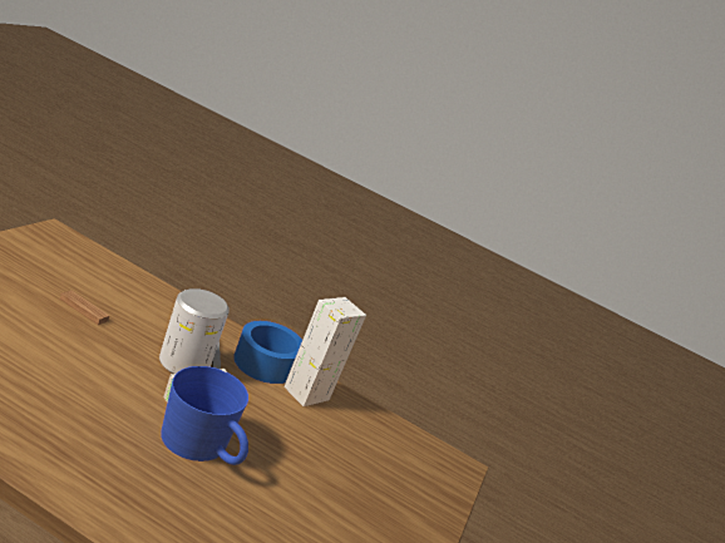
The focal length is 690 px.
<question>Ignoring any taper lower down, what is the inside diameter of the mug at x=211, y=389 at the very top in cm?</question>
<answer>9.3</answer>
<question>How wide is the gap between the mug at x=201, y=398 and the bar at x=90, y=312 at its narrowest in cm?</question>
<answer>21.6</answer>
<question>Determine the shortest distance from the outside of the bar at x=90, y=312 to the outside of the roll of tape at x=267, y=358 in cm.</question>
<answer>19.4</answer>
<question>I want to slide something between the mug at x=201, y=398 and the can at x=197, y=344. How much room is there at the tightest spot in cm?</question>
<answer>7.5</answer>
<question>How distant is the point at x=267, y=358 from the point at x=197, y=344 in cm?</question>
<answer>11.6</answer>
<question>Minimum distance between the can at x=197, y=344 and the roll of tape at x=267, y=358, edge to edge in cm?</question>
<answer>4.6</answer>
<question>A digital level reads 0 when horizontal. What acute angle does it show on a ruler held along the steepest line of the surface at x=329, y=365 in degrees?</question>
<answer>90</answer>
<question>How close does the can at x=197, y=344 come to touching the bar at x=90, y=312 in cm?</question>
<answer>10.0</answer>
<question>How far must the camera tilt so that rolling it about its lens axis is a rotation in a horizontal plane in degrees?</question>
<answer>68</answer>
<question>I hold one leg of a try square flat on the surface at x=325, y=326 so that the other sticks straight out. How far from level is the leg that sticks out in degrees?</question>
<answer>0</answer>
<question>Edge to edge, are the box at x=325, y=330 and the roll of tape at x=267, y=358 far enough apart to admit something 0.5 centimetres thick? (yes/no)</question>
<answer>yes</answer>
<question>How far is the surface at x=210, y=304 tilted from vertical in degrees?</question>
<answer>90</answer>
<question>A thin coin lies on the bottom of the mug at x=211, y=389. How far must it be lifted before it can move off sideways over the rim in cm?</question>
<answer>7.2</answer>
